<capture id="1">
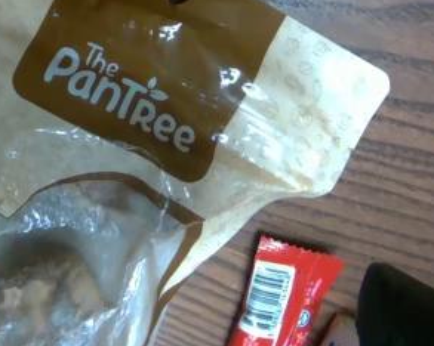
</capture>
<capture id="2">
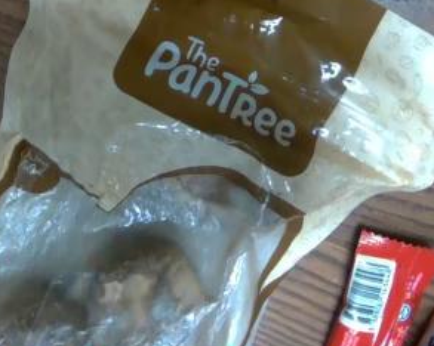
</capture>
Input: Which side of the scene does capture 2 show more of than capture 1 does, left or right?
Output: Left.
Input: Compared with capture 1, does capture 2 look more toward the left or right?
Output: Left.
